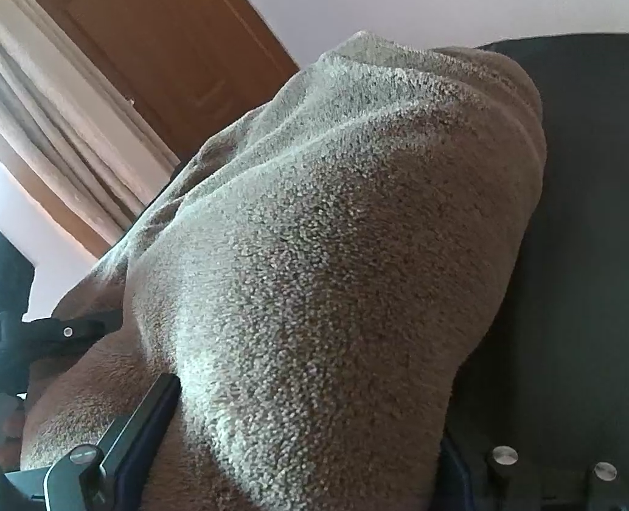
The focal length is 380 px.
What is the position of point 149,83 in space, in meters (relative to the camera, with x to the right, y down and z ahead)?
(-0.515, -0.559, 1.041)

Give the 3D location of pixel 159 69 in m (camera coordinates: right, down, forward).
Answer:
(-0.495, -0.616, 1.057)

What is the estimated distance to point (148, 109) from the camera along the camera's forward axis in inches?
41.27

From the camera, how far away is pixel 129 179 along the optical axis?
81.5 centimetres

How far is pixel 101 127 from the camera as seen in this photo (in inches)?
29.04

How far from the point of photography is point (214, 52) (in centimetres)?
119.8

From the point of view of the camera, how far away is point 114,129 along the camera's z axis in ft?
2.498

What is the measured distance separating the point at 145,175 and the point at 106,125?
0.161 metres

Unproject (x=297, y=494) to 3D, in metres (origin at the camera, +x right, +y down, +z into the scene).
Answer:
(-0.003, 0.050, 0.068)

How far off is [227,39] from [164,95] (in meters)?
0.361

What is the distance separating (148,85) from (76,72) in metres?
0.376

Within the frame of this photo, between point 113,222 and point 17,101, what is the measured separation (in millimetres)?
410

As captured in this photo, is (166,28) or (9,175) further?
(166,28)

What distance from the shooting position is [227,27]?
1214 millimetres

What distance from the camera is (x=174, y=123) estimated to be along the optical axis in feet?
3.700

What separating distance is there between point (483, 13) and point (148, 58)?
1144 millimetres

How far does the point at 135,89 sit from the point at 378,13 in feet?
3.008

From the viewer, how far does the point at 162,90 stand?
42.44 inches

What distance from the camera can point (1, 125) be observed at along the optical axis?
2.007ft
